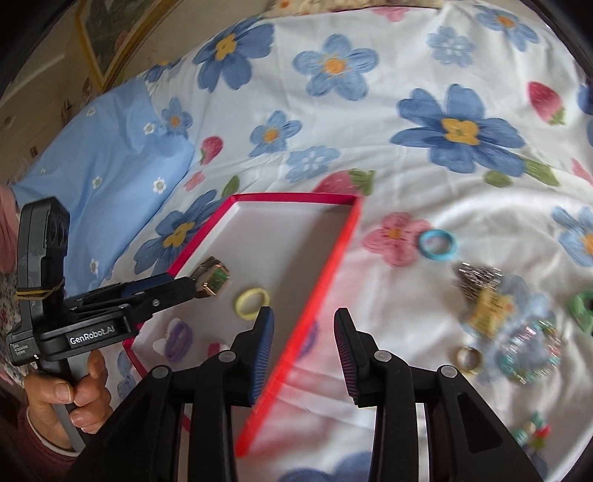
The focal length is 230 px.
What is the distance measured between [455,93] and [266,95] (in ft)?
1.39

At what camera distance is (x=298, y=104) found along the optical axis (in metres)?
0.44

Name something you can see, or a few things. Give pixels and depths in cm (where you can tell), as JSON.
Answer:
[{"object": "blue ring", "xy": [437, 245]}, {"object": "yellow ring", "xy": [252, 297]}, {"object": "gold ring", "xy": [469, 359]}, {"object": "beaded bracelet", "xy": [530, 356]}, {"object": "watch", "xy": [213, 278], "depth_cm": 24.7}]

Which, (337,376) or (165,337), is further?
(165,337)

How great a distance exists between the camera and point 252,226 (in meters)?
0.31

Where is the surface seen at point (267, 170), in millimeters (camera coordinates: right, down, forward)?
(-68, -172, 447)

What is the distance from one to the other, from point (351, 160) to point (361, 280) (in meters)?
0.24

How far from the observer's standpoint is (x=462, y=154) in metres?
0.28

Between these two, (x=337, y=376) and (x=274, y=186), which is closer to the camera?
(x=337, y=376)

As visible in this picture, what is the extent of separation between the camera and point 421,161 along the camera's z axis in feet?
0.98

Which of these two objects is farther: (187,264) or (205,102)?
(205,102)

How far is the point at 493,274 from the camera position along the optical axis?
0.509ft

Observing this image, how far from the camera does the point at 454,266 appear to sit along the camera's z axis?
182 millimetres

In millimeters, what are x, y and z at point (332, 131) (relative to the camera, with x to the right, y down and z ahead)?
(67, -259, 429)

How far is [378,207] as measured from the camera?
0.27 m

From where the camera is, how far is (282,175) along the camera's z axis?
41.9 centimetres

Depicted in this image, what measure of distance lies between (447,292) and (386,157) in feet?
0.82

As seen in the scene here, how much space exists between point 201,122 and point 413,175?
1.983 ft
